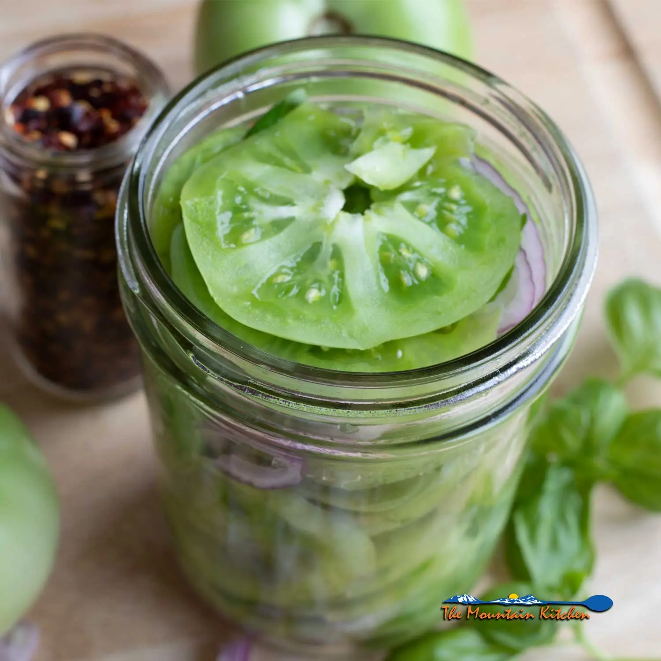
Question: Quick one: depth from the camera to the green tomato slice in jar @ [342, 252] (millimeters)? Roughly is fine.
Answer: Estimated at 251 mm.

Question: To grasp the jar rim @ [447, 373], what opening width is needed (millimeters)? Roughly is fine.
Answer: 84 mm or so.

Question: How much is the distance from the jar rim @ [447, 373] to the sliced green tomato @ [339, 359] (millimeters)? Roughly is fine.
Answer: About 21 mm apart.

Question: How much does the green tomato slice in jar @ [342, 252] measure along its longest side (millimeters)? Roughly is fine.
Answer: 60 mm, roughly.

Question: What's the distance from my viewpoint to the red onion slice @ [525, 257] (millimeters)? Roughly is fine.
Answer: Somewhere near 264 mm.

